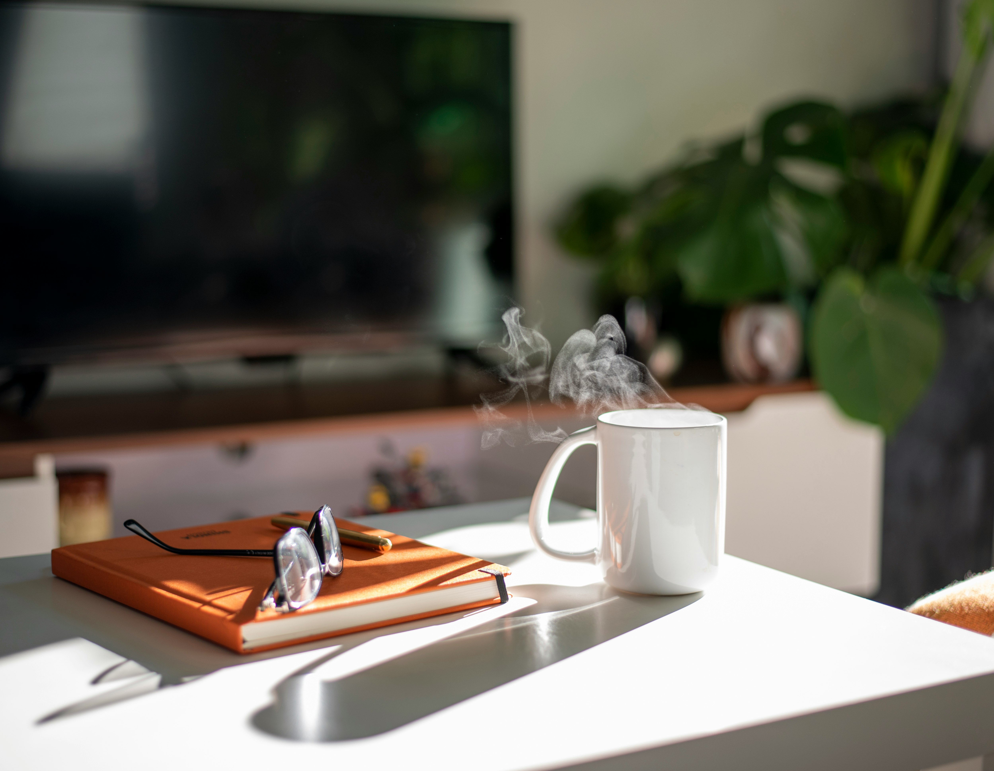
Estimate depth: the eyeglass lens located at <298, 567>. (in cm) Round it. Say it as you would aloud.
eighty-two centimetres
Along the viewing direction, how far away is the orange notebook located at <247, 583> (cm)? Round it. Say it as you would aloud.
eighty-five centimetres
How far away from the viewer does the white ceramic mug located at <650, 498> sit (cm)? Round it. Say it as you would aloud.
eighty-eight centimetres
How far off is the gold pen located at <341, 534> from whoever took this picture (cm)? Round it. Say it as you would aloud.
ninety-six centimetres
the depth at the eyeglasses located at <287, 559> (cm)? Round it. Say it as you would aloud.
eighty-one centimetres
